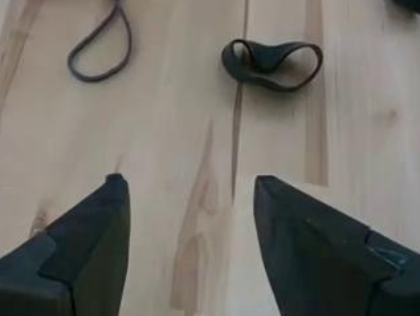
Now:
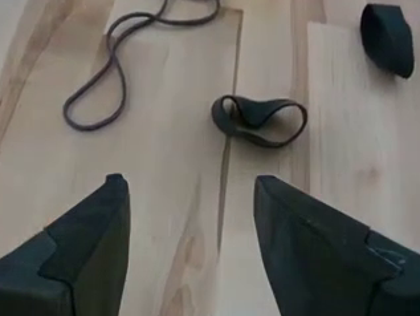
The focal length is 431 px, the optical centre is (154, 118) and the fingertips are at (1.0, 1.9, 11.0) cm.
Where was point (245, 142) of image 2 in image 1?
[258, 87]
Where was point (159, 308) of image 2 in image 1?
[174, 254]
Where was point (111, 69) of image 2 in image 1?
[116, 18]
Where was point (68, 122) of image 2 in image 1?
[73, 74]
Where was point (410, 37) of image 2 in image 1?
out of view
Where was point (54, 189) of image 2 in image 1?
[63, 141]
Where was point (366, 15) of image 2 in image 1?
out of view
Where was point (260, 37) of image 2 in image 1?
out of view
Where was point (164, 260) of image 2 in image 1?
[178, 206]
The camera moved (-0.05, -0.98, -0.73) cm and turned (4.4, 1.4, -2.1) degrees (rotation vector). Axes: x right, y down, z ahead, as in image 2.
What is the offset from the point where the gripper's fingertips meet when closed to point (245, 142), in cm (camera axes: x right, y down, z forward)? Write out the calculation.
Match in image 1: (258, 87)
Lens distortion: small
With the camera's turn undone = (258, 87) rotated by (-4.4, -1.4, 2.1) degrees = (247, 124)
Disparity in y = 124 - 142 = -18 px
Pixels from centre = 124 - 118 = 6 px
Depth = (focal length × move down - pixels from centre × move ahead) / disparity = (431 × (-0.98) - 6 × (-0.73)) / (-18) = (-422.38 - (-4.38)) / (-18) = -418 / (-18) = 23.2 cm
Right of the camera = (x - centre x) × depth / focal length = (245 - 154) × 23.2 / 431 = 4.9 cm
Down from the camera = (y - centre y) × depth / focal length = (142 - 118) × 23.2 / 431 = 1.3 cm
Offset = (right, down, depth) - fingertips = (4.9, 1.3, 23.2) - (1.0, 1.9, 11.0) = (3.9, -0.6, 12.2) cm
Would closing now pinch that exact spot? no
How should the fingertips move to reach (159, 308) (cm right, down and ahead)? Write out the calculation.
Match in image 1: (174, 254)
Lens distortion: small
With the camera's turn undone = (174, 254) rotated by (-4.4, -1.4, 2.1) degrees = (158, 292)
Disparity in y = 292 - 308 = -16 px
Pixels from centre = 292 - 118 = 174 px
Depth = (focal length × move down - pixels from centre × move ahead) / disparity = (431 × (-0.98) - 174 × (-0.73)) / (-16) = (-422.38 - (-127.02)) / (-16) = -295.36 / (-16) = 18.5 cm
Right of the camera = (x - centre x) × depth / focal length = (159 - 154) × 18.5 / 431 = 0.2 cm
Down from the camera = (y - centre y) × depth / focal length = (308 - 118) × 18.5 / 431 = 8.2 cm
Offset = (right, down, depth) - fingertips = (0.2, 8.2, 18.5) - (1.0, 1.9, 11.0) = (-0.8, 6.3, 7.5) cm
Would closing now pinch that exact spot? no
